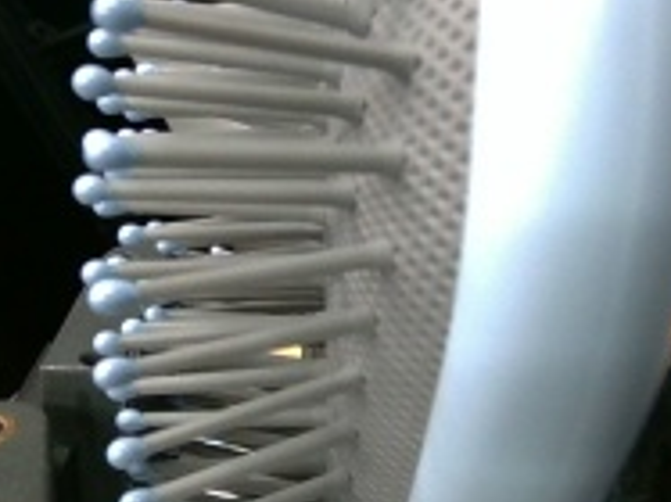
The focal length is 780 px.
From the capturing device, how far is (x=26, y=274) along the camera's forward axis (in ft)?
4.556

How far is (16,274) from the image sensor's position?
4.505ft

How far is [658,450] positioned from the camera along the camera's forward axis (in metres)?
0.082

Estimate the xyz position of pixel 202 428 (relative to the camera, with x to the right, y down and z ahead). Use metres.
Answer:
(-0.013, 0.018, 0.078)

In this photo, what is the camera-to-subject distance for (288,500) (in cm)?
7.8

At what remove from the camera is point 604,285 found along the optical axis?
2.00 inches

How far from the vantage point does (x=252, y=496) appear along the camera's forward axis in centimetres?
8.0

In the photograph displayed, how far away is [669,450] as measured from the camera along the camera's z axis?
8.0 cm

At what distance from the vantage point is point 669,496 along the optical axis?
0.080 metres

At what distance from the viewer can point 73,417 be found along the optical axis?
8.1 cm
